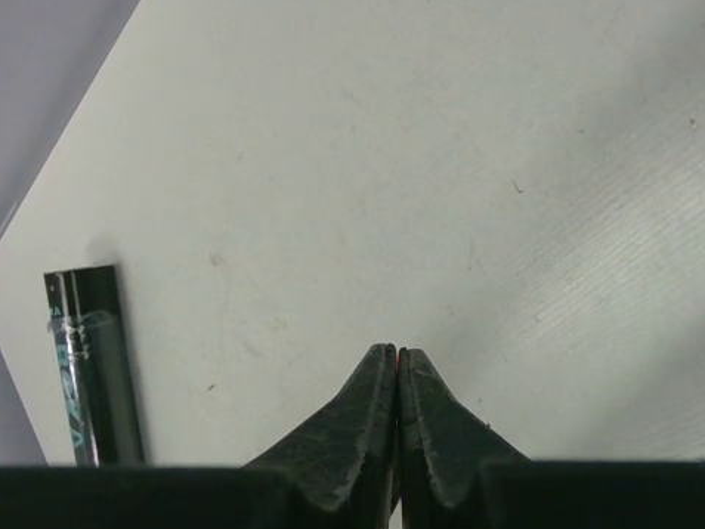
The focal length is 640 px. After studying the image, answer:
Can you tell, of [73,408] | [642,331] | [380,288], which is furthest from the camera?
[73,408]

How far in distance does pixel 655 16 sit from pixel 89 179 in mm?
612

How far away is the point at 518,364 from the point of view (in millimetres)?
427

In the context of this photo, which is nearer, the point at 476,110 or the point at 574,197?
the point at 574,197

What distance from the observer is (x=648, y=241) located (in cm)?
36.5

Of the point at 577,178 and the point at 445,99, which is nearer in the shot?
the point at 577,178

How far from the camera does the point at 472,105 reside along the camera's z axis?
0.429 metres

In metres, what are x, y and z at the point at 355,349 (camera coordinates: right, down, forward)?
(0.004, 0.069, 0.520)

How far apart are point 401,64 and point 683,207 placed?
0.220 m

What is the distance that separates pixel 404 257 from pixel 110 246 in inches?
15.60

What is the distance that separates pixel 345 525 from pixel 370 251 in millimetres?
456

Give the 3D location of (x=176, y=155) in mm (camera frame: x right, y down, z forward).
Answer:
(-168, -105, 640)

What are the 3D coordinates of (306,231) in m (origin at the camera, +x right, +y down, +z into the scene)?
(-0.037, -0.028, 0.541)

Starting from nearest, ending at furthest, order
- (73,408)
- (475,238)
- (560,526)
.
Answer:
1. (560,526)
2. (475,238)
3. (73,408)

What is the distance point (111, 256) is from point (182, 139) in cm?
18.4

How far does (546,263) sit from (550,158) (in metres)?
0.067

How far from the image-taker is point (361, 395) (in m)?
0.108

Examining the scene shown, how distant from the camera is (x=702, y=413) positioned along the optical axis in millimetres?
354

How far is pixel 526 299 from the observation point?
1.372 ft

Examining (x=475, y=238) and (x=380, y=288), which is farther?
(x=380, y=288)

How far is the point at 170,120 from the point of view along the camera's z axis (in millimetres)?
640

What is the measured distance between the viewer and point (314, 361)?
551 millimetres

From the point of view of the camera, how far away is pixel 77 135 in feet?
2.461
